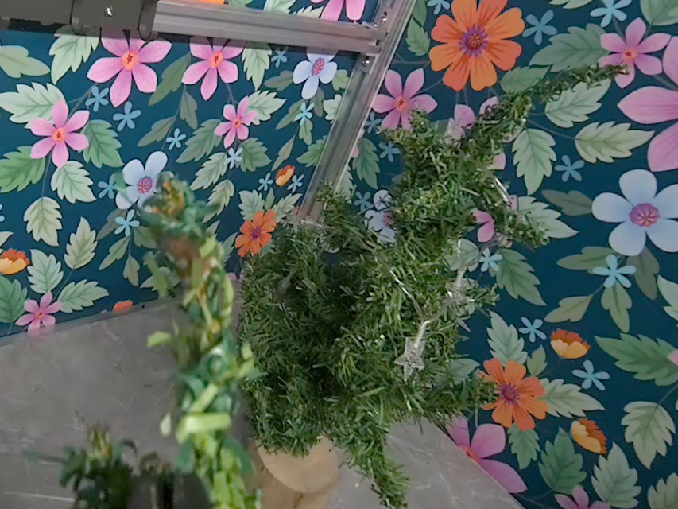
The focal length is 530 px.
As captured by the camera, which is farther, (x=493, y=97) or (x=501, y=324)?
(x=501, y=324)

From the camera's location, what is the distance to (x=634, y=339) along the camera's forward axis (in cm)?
75.7

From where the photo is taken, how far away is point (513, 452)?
87.2 centimetres

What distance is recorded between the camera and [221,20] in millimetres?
560

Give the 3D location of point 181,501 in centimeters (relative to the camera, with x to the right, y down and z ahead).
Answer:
(-2.6, 3.7, 8.5)

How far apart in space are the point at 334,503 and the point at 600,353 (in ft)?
1.215

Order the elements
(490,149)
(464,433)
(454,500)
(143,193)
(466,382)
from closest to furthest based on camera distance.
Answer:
(490,149), (466,382), (143,193), (454,500), (464,433)

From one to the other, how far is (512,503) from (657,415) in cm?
18.9

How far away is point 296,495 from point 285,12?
20.47 inches

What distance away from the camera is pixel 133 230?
26.85 inches

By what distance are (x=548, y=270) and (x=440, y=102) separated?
9.82 inches

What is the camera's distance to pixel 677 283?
0.722 m

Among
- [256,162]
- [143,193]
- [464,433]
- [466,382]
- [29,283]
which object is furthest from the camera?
[464,433]

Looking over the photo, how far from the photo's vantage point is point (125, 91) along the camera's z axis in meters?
0.555

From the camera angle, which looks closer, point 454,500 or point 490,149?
point 490,149

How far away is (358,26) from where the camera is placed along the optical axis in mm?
761

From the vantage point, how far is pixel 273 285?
526 mm

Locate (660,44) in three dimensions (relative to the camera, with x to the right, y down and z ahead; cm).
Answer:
(32.1, -21.4, 67.3)

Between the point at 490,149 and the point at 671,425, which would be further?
the point at 671,425

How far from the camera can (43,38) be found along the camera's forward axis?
1.477 ft

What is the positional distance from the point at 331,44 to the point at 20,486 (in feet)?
2.032

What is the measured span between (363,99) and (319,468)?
52.2 cm

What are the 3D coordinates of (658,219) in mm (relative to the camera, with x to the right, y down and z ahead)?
(328, -43, 714)
